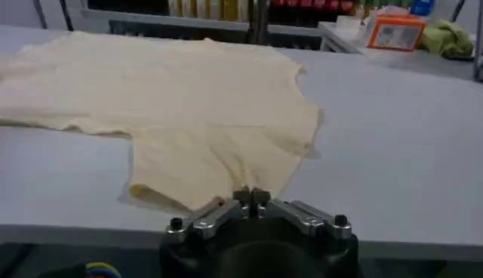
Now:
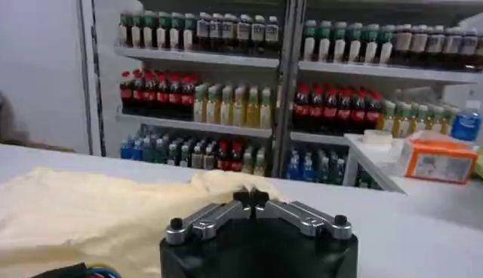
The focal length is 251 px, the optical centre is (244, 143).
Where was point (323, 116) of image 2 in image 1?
[299, 6]
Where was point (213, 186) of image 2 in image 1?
[210, 50]
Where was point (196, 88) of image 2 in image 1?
out of view
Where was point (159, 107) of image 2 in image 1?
[129, 1]
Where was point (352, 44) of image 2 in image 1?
out of view
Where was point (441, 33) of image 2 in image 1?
out of view
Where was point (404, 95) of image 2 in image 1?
out of view
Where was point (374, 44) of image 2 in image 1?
out of view
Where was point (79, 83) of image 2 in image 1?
out of view
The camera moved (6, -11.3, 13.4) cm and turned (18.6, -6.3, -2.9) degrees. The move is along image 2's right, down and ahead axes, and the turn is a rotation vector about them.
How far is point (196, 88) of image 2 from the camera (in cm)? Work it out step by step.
In image 1: out of view, so can't triangulate
Depth ≈ 134.3 cm
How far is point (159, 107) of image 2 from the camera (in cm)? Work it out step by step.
In image 1: (129, 1)
Lens distortion: small
With the camera's turn undone = (129, 1) rotated by (-18.6, 6.3, 2.9) degrees = (176, 94)
Parallax in x = 176 - 159 = 17 px
Pixels from centre = 176 - 244 = -68 px
Depth = (focal length × move right - pixels from centre × move ahead) / parallax = (251 × 6 - (-68) × 13.4) / 17 = (1506 - (-911.2)) / 17 = 2417.2 / 17 = 142.2 cm
